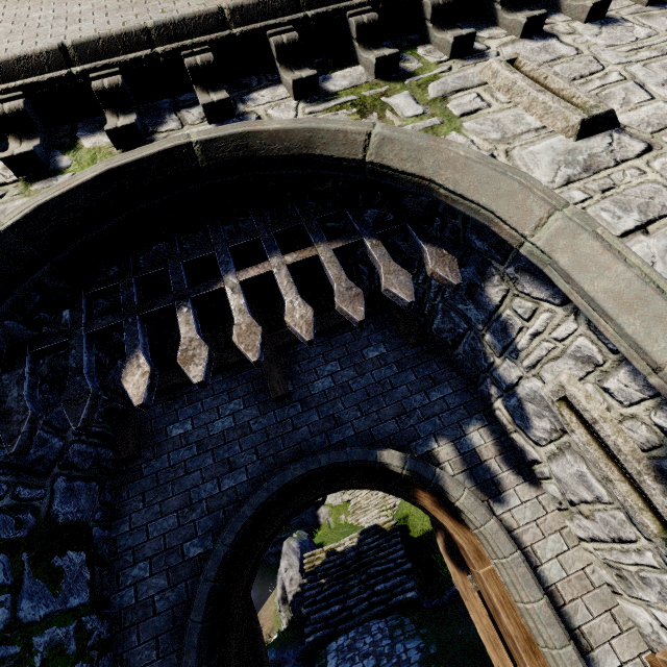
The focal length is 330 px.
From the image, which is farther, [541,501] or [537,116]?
[541,501]

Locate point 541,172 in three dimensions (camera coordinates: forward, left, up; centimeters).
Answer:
(292, -182, 141)

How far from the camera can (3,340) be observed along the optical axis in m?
2.92

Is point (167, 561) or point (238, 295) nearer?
point (238, 295)

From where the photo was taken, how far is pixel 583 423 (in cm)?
296

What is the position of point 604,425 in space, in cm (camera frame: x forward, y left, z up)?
(270, -220, -75)

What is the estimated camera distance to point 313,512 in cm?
2198

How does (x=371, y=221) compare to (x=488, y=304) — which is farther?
(x=371, y=221)

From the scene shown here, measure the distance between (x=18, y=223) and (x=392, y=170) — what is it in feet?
10.3

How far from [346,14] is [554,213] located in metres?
3.68

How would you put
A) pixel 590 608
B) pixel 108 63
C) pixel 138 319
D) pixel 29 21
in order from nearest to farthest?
pixel 138 319, pixel 590 608, pixel 108 63, pixel 29 21

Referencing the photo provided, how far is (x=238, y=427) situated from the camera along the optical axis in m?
4.54

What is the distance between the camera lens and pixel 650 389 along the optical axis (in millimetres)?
2281

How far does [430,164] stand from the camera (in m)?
2.84

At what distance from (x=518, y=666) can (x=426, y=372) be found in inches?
129

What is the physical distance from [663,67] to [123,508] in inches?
319

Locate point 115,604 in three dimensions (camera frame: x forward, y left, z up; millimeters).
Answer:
(3656, 2394, -2976)

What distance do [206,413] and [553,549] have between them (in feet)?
14.7

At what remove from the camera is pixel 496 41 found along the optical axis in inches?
165

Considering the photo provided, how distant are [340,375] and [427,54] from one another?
168 inches

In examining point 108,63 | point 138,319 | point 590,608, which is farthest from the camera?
point 108,63

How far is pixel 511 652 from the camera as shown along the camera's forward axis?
375 cm

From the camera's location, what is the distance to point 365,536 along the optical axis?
43.4 feet
